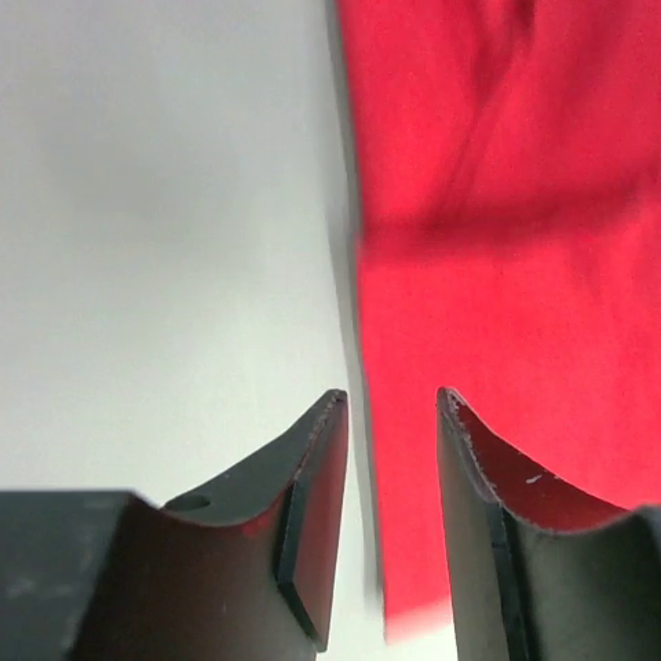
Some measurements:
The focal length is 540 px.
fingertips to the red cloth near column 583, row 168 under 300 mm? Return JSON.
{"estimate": true}
